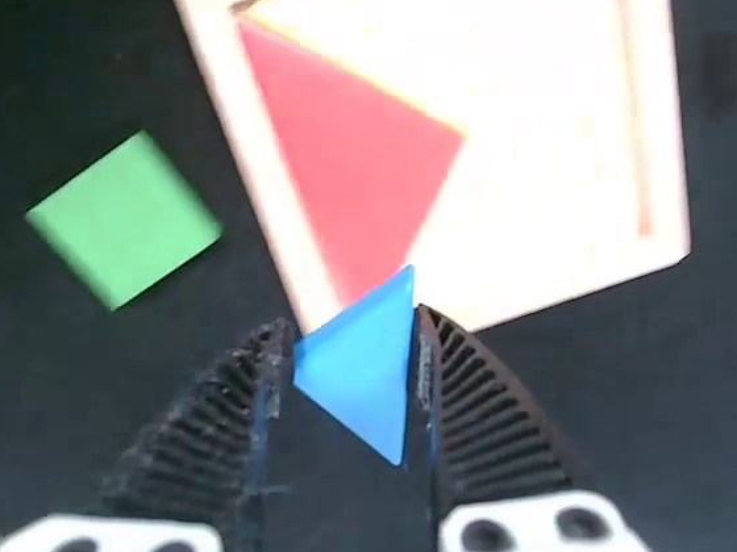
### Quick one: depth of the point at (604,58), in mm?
170

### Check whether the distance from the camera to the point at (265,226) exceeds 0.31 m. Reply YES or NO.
NO

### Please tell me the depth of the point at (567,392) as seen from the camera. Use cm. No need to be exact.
22

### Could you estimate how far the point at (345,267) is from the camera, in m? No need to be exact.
0.18

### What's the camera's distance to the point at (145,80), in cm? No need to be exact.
16

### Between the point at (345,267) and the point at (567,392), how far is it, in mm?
100

